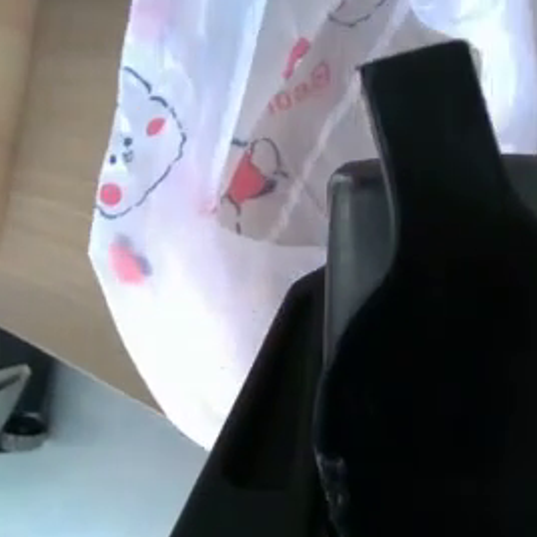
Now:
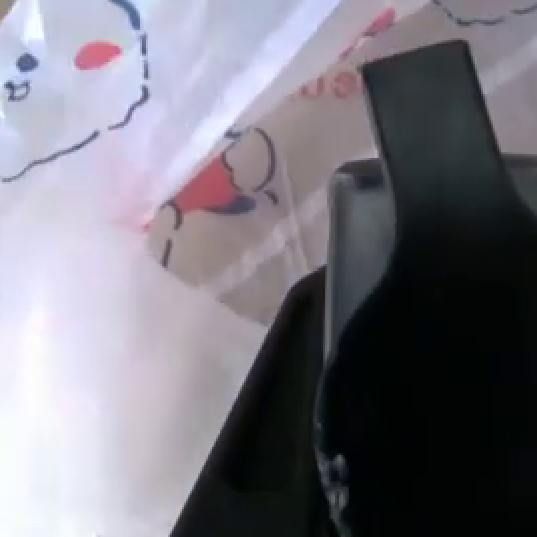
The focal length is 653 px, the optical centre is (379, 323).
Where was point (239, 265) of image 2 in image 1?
[280, 220]
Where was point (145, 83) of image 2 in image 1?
[181, 131]
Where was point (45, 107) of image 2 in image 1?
[142, 161]
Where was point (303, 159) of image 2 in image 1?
[292, 147]
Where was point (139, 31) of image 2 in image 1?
[168, 107]
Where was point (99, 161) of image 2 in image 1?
[176, 181]
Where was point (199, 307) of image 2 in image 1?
[265, 251]
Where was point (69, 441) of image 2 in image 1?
[216, 341]
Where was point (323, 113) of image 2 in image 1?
[293, 114]
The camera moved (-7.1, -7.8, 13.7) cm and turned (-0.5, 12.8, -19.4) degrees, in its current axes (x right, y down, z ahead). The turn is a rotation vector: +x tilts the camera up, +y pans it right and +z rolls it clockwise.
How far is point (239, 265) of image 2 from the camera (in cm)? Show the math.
In image 1: (280, 220)
Lens distortion: small
Without the rotation = (280, 220) rotated by (0.5, -12.8, 19.4) degrees = (170, 154)
Shift in y = 154 - 265 = -111 px
Pixels from centre = 154 - 323 = -169 px
Depth = (focal length · move down - pixels from centre · move ahead) / shift = (653 · (-7.8) - (-169) · 13.7) / (-111) = (-5093.4 - (-2315.3)) / (-111) = -2778.1 / (-111) = 25.0 cm
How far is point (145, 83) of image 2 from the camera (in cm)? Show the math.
In image 1: (181, 131)
Lens distortion: small
Without the rotation = (181, 131) rotated by (0.5, -12.8, 19.4) degrees = (96, 22)
Shift in y = 22 - 83 = -61 px
Pixels from centre = 22 - 323 = -301 px
Depth = (focal length · move down - pixels from centre · move ahead) / shift = (653 · (-7.8) - (-301) · 13.7) / (-61) = (-5093.4 - (-4123.7)) / (-61) = -969.7 / (-61) = 15.9 cm
